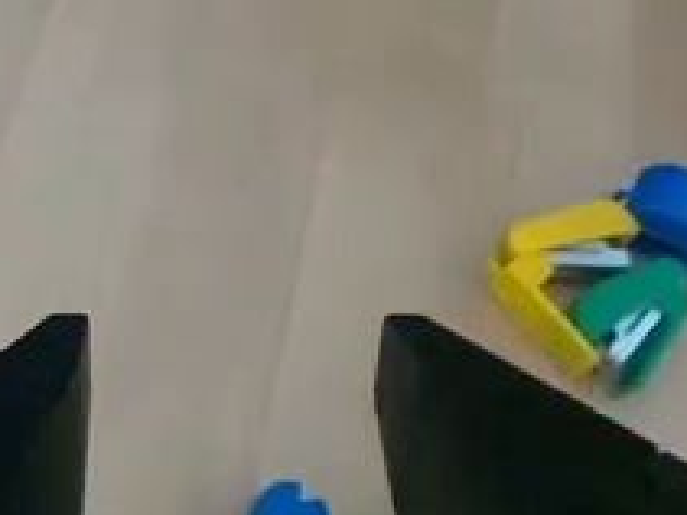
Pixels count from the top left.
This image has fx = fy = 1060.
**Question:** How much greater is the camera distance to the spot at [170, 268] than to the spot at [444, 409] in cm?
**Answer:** Looks like 19.7 cm.

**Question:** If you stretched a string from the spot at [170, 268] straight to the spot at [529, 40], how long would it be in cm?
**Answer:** approx 14.7 cm

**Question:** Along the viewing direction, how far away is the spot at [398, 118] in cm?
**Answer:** It's 33.2 cm away.

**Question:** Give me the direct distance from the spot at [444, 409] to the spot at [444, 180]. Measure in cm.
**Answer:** roughly 23.9 cm

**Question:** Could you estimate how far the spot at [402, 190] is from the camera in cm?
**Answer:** Approximately 32.1 cm.

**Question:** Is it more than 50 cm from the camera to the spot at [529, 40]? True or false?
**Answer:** False

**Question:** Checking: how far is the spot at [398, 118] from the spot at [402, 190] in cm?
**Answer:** About 2.5 cm apart.

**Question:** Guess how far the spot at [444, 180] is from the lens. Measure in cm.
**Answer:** The camera is 32.7 cm from the spot at [444, 180].

